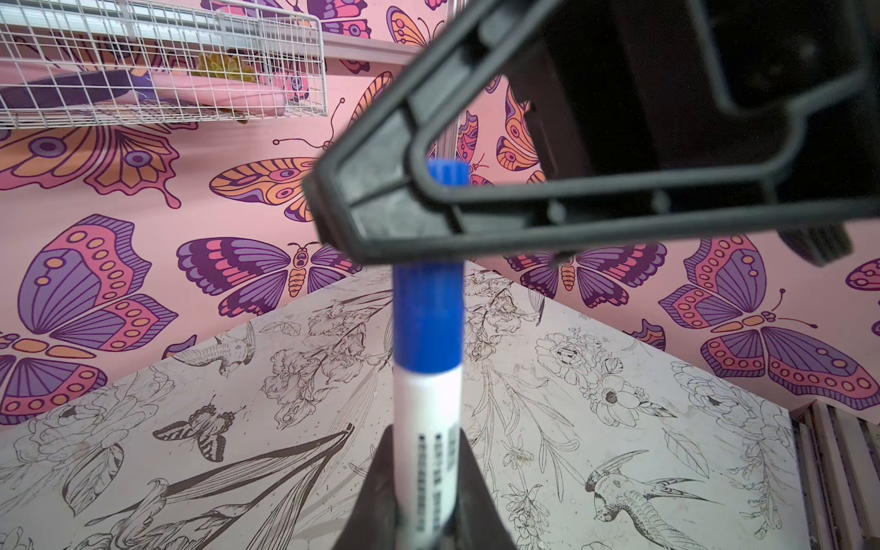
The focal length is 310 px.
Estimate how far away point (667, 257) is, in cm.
53.4
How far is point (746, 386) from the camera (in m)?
0.514
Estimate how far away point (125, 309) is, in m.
0.417
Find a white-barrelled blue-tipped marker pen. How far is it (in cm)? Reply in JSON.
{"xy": [435, 474], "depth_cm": 6.1}
